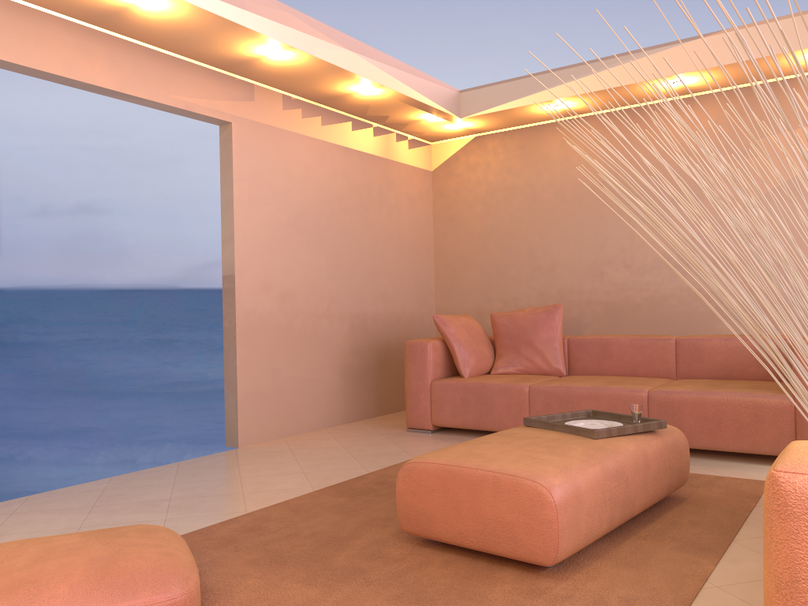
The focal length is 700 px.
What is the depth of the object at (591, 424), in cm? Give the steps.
Endpoints: (565, 423), (622, 425)
Real size ≈ 24.6 cm
Apparent size = √((622 − 565)² + (425 − 423)²) = 57 px
Distance = focal length × real size ÷ apparent size = 700 × 24.6 ÷ 57 = 302.1 cm
